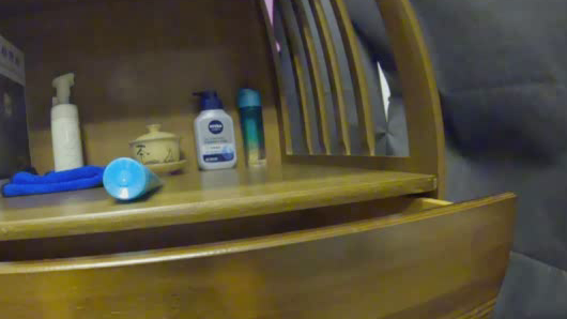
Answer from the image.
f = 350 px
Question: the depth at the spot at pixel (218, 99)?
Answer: 63.7 centimetres.

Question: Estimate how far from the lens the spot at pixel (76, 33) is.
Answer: 55.3 centimetres.

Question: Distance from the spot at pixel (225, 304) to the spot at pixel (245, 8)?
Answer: 68.5 centimetres.

